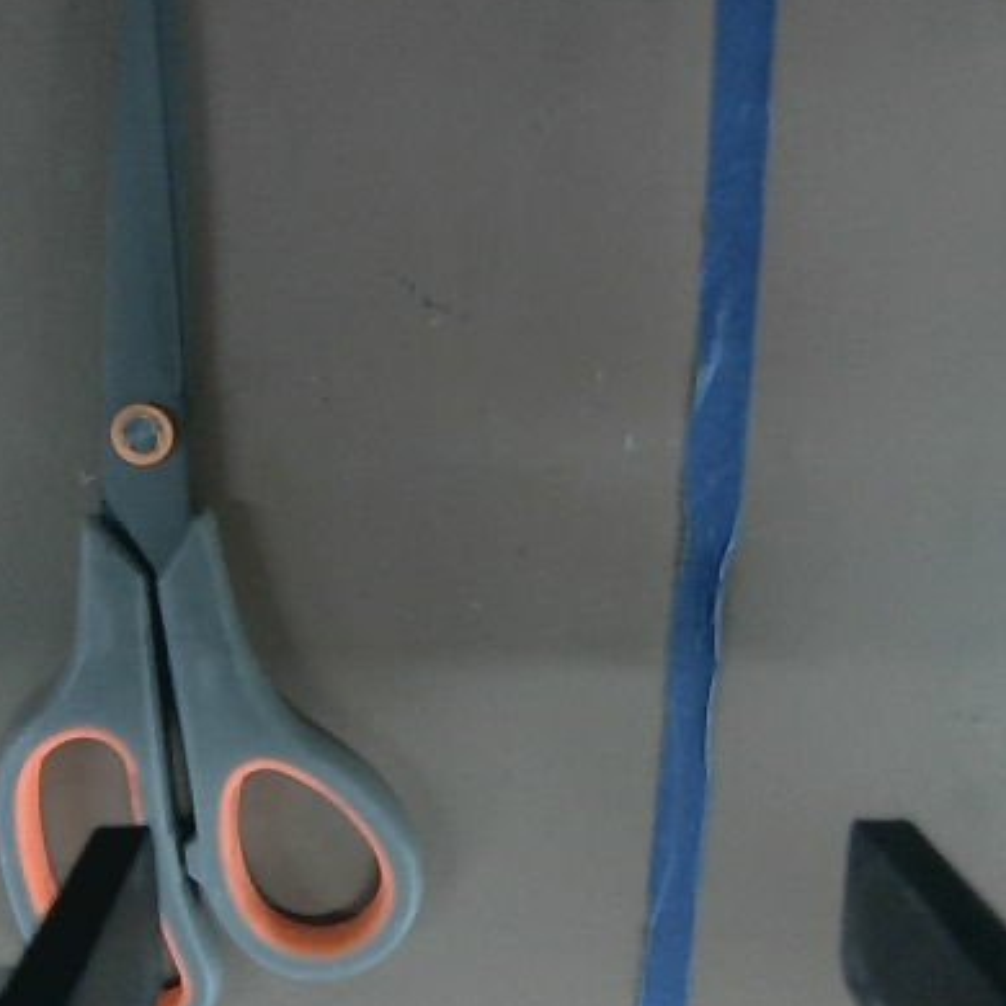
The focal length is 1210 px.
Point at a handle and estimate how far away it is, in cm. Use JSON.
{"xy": [243, 731], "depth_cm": 21.7}
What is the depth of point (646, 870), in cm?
23.4
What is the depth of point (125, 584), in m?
0.215
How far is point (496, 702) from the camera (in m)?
0.226
